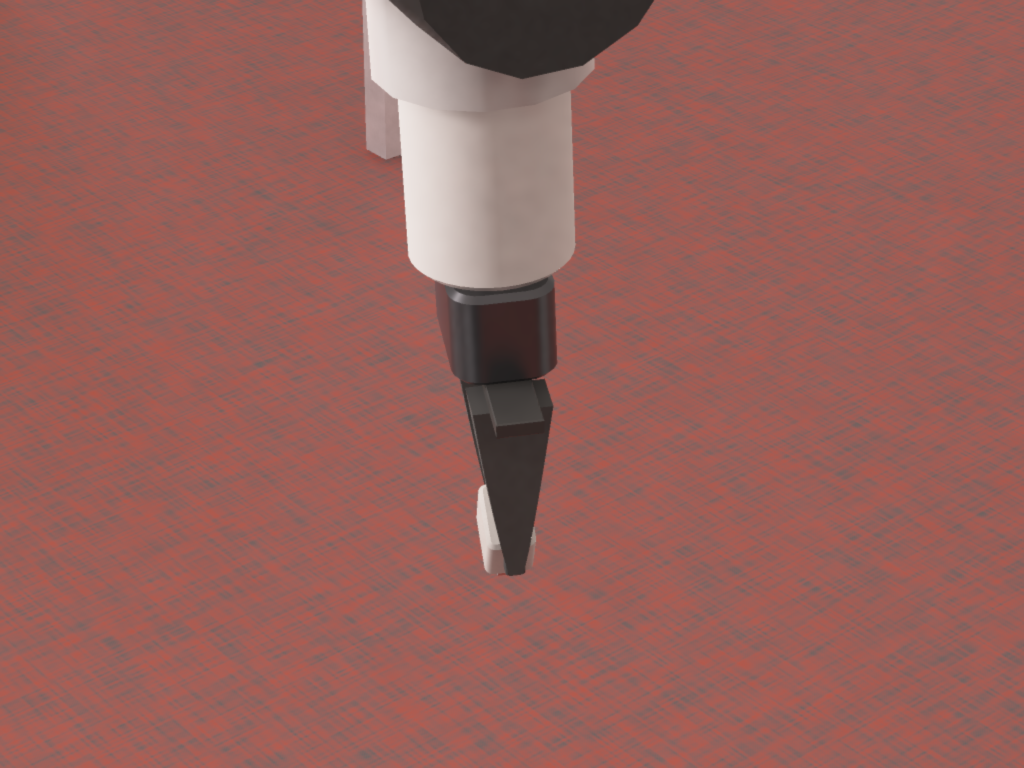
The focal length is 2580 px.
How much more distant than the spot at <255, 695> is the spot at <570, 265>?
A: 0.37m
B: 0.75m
B: 0.75m
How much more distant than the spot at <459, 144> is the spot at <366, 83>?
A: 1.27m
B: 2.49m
B: 2.49m
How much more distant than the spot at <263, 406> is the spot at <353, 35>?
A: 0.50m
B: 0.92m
B: 0.92m
